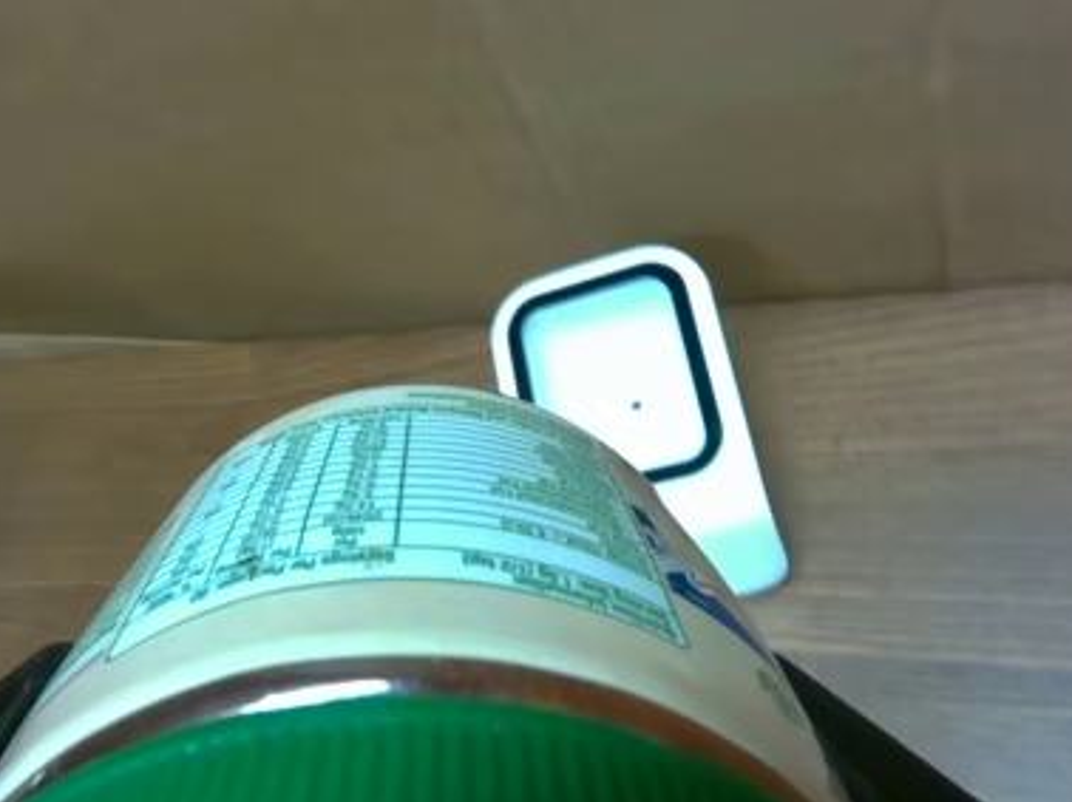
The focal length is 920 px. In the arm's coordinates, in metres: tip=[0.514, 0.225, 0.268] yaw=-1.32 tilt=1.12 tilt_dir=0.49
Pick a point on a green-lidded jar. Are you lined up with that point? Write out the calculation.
Green-lidded jar: at (421, 667)
Spot straight below the gripper: (421, 697)
Error right in the image ≈ 0.016 m
Error up in the image ≈ -0.008 m (measured in the arm's xy plane; from this camera angle, the point appears above the landing spot)
Image right, in the arm's axes = (cos(yaw), sin(yaw)) = (cos(-1.32), sin(-1.32)) = (0.248, -0.969)
Image up, in the arm's axes = (-sin(yaw), cos(yaw)) = (0.969, 0.248)
Move = error right × image right + error up × image up = 0.016 × (0.248, -0.969) + (-0.008) × (0.969, 0.248) = (-0.004, -0.017) m
Goal = tip + move = (0.514, 0.225) + (-0.004, -0.017) = (0.510, 0.208) m
Distance to move = √((-0.004)² + (-0.017)²) = 0.017 m
Lined up (within 0.02 m)? 0.017 < 0.02, so yes
